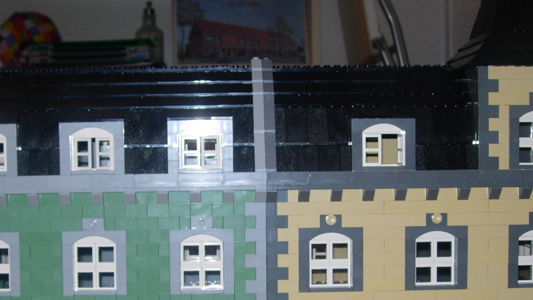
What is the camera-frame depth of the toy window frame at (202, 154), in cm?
71.9
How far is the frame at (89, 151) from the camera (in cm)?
71.7
